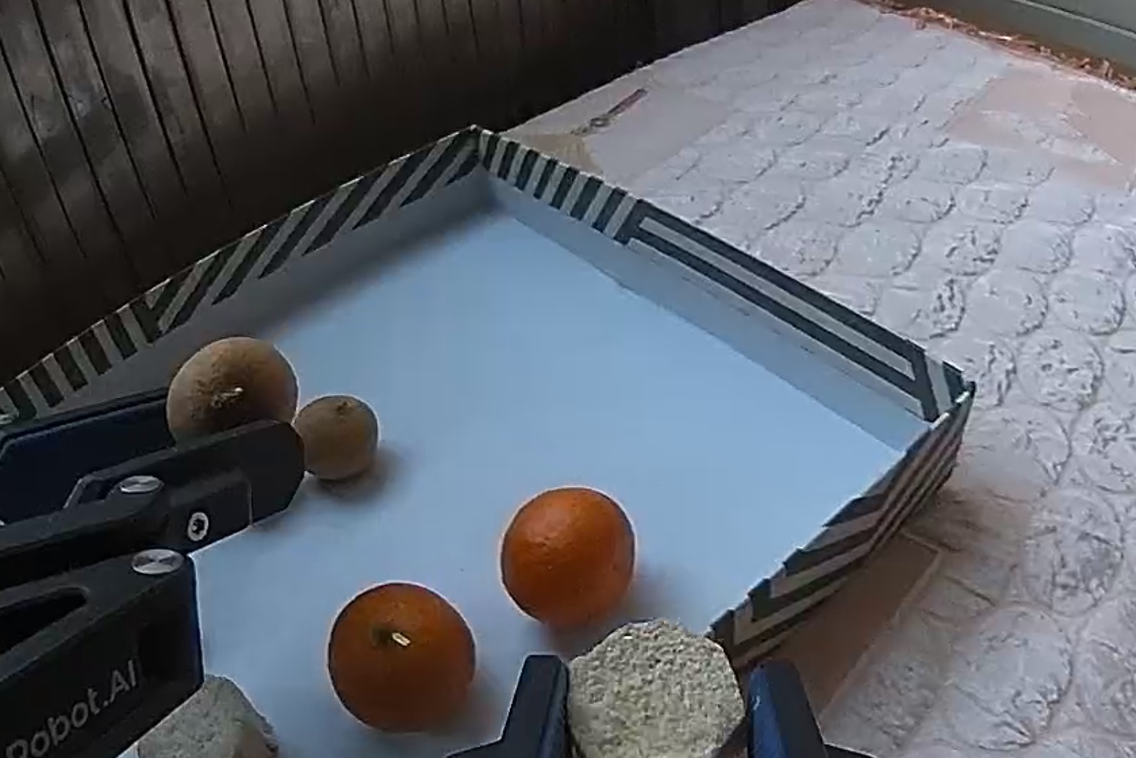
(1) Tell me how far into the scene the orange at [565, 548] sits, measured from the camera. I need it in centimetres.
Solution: The orange at [565, 548] sits about 17.6 centimetres away.
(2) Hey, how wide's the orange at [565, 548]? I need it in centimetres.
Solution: Something like 2.9 centimetres.
